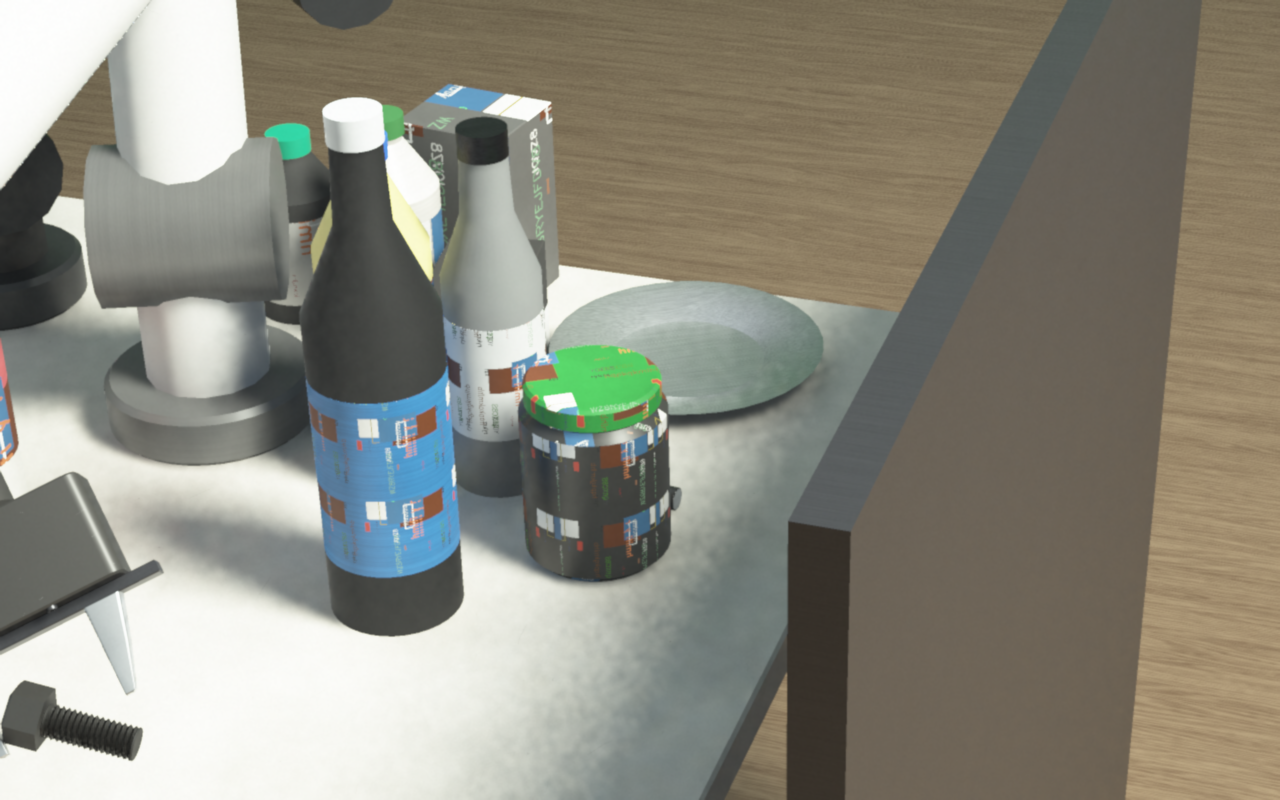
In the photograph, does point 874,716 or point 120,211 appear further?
point 120,211

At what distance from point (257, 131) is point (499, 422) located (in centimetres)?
213.1

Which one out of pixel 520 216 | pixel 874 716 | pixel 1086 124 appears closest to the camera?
pixel 874 716

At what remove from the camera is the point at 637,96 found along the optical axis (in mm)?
3555

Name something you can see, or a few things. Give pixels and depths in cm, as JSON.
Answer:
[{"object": "plate", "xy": [703, 340], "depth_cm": 162.3}, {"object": "bolt", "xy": [47, 720], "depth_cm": 105.5}]

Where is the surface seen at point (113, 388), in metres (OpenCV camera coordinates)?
(-0.332, -0.007, 1.525)

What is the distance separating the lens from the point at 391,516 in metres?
1.31

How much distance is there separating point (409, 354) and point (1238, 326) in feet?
6.05

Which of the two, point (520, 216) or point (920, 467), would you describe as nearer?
point (920, 467)

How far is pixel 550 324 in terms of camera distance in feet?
5.44

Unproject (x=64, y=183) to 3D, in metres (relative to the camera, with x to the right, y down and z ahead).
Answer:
(-0.795, -0.299, 3.345)

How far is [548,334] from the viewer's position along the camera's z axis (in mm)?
1629

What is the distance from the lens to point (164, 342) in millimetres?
1498

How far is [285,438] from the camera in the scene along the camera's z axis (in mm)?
1523

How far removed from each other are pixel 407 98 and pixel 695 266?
0.70m

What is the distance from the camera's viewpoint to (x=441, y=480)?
1316 millimetres

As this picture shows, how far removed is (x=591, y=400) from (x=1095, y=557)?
30.5 cm

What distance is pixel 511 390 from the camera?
1432mm
